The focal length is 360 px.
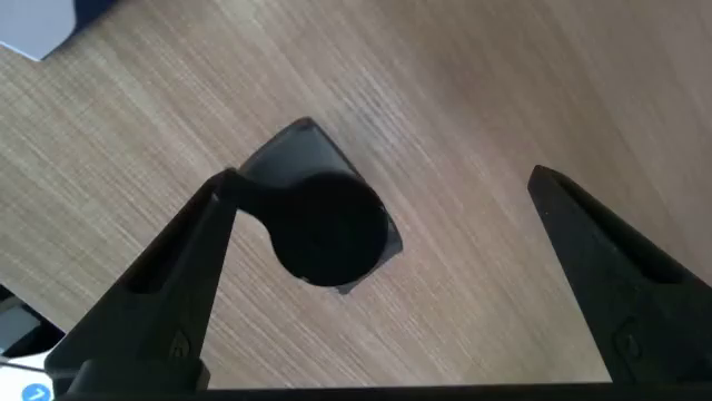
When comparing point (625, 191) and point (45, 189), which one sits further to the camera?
point (625, 191)

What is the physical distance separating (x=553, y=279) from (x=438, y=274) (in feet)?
0.300

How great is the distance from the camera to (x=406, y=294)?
24.4 centimetres

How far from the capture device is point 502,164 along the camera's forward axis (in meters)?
0.248

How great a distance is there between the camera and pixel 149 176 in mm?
203

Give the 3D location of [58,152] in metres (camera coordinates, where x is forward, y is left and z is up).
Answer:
(0.192, 0.158, 0.024)

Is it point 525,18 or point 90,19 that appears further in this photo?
point 525,18

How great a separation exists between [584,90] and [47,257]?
0.350 meters

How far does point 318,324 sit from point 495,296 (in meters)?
0.126

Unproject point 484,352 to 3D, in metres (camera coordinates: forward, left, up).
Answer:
(0.262, -0.093, -0.112)

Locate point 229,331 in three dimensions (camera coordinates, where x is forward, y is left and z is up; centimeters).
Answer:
(22.2, 7.7, -8.1)

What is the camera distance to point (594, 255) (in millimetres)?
87

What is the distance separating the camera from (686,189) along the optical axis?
282 millimetres

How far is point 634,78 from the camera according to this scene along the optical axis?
262mm

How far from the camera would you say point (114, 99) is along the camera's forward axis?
0.638 feet

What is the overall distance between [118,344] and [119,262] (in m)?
0.168

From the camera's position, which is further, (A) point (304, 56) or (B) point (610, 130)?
(B) point (610, 130)

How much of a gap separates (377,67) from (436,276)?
14.1 centimetres

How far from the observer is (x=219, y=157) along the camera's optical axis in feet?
0.686

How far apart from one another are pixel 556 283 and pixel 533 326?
0.119ft

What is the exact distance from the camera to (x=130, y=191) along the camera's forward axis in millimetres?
201
